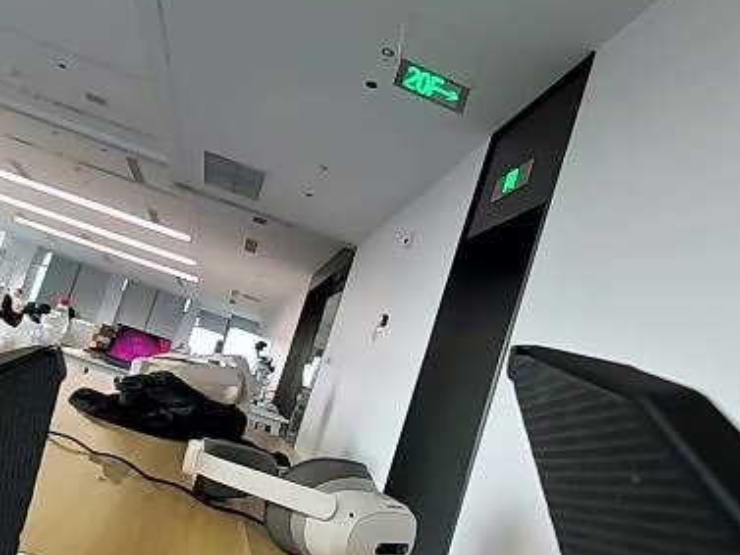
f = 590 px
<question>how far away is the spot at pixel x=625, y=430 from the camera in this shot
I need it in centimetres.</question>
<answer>7.4</answer>
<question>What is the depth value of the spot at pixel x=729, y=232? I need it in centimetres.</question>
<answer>149.9</answer>
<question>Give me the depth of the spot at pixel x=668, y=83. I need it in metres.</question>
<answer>1.991</answer>
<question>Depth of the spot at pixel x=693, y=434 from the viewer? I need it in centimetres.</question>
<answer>6.8</answer>
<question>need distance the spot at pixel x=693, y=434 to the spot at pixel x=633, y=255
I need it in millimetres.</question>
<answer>1871</answer>
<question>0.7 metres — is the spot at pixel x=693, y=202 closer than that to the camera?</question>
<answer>no</answer>
